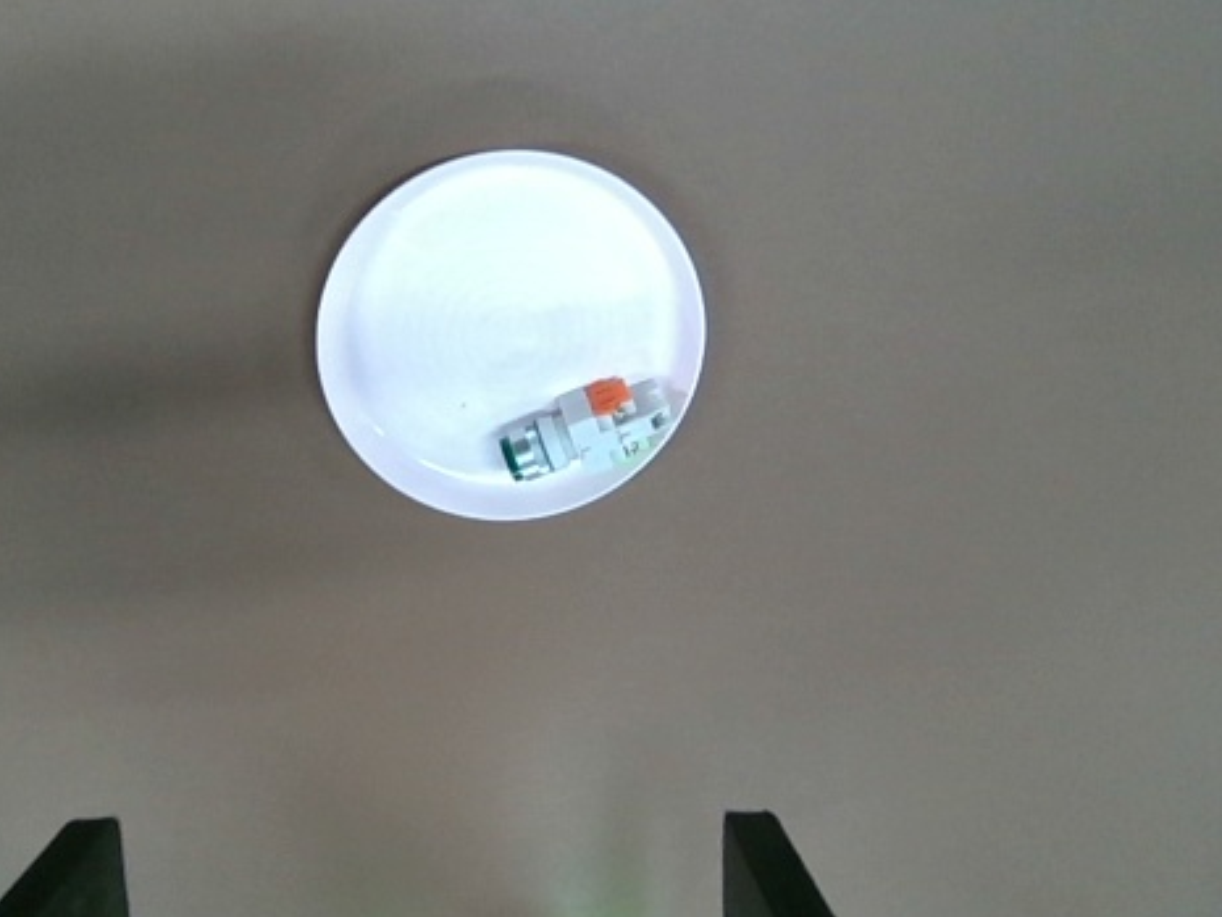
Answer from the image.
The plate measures 18.4cm across.
